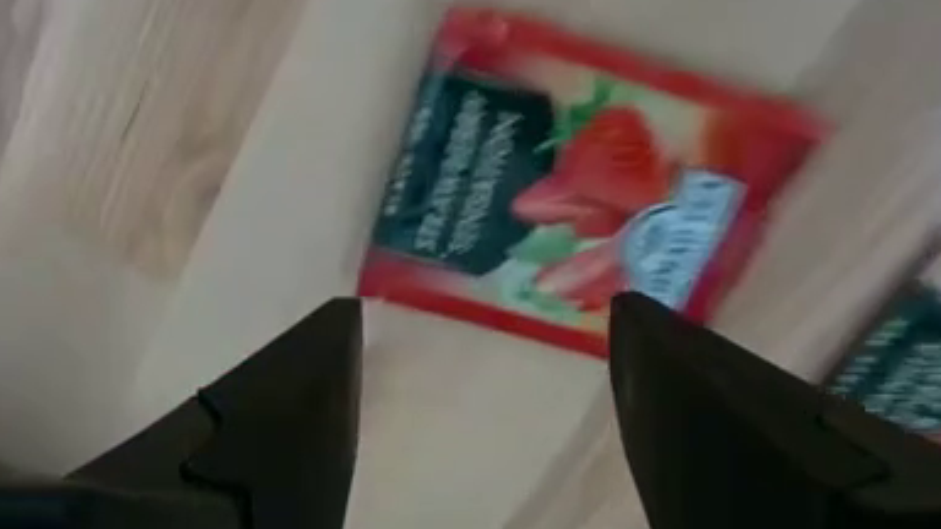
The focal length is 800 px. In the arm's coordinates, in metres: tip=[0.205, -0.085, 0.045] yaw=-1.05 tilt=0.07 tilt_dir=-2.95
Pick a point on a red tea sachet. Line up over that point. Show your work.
Red tea sachet: pixel (581, 187)
Where the gripper would land: (476, 180)
Offset right in the picture ≈ 0.021 m
Offset up in the picture ≈ -0.001 m
Picture right, in the arm's axes = (cos(yaw), sin(yaw)) = (cos(-1.05), sin(-1.05)) = (0.498, -0.867)
Picture up, in the arm's axes = (-sin(yaw), cos(yaw)) = (0.867, 0.498)
Move = offset right × picture right + offset up × picture up = 0.021 × (0.498, -0.867) + (-0.001) × (0.867, 0.498) = (0.010, -0.019) m
New position = tip + move = (0.205, -0.085) + (0.010, -0.019) = (0.215, -0.104) m
Distance to move = √(0.010² + (-0.019)²) = 0.021 m
Lined up to begin with (within 0.02 m)? 0.021 ≥ 0.02, so no
